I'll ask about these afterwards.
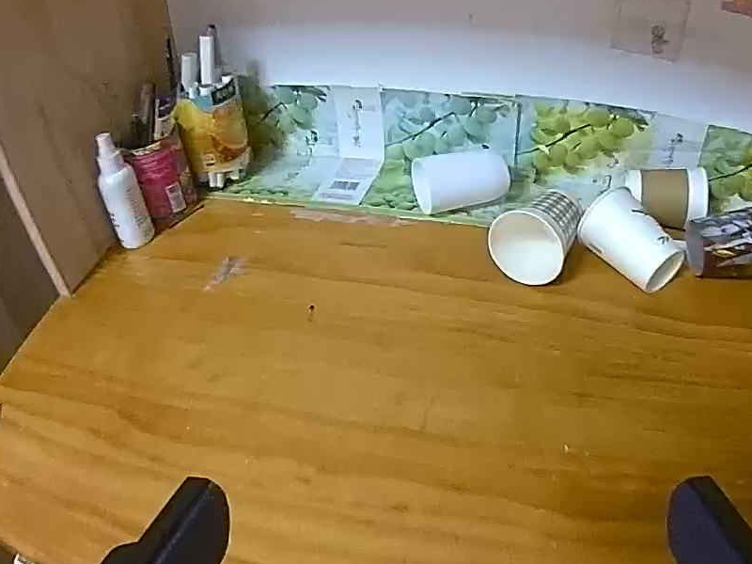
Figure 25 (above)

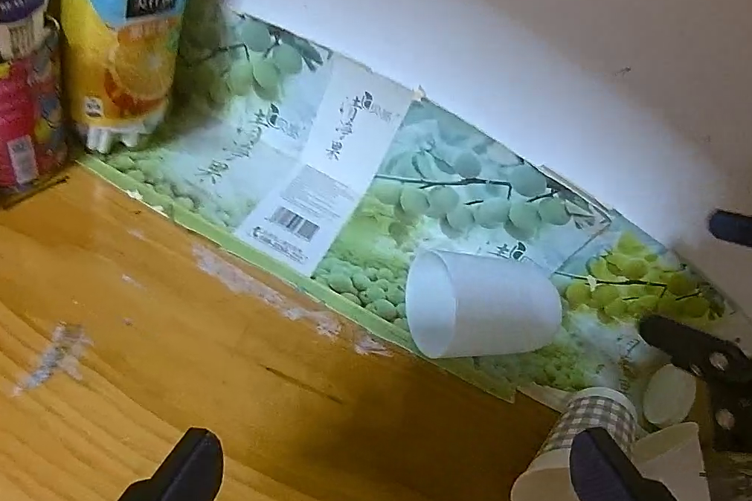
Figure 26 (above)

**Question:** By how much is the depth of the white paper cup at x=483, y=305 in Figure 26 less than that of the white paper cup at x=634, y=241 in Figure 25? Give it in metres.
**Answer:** 0.234 m

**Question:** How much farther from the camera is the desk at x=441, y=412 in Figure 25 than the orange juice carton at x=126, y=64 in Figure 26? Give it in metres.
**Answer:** 0.210 m

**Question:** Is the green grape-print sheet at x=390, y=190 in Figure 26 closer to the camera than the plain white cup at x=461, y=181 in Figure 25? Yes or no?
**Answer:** Yes

